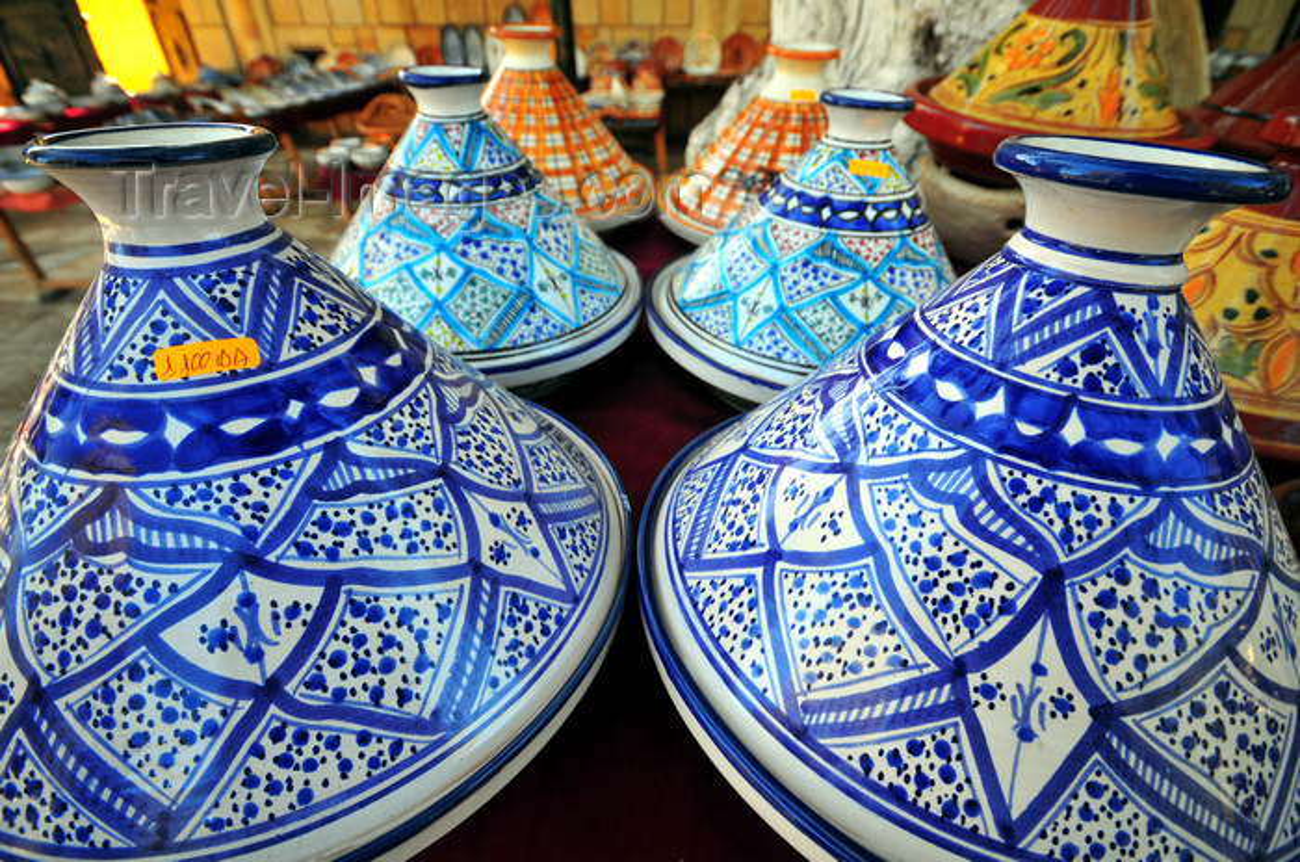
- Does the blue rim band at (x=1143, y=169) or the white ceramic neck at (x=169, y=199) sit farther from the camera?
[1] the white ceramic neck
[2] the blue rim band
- 1
